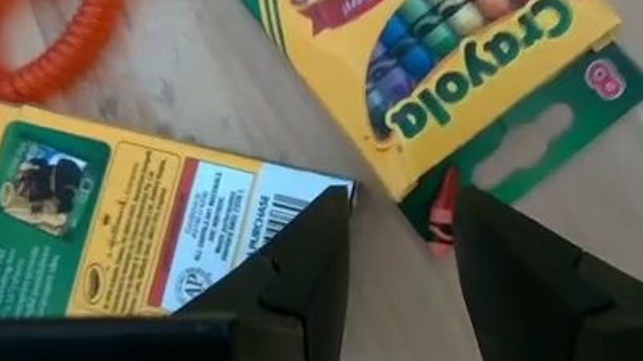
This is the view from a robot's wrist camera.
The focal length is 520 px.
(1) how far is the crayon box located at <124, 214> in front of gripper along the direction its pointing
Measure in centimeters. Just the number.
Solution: 1.9
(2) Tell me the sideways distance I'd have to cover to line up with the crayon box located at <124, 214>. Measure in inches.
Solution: 2.7 left
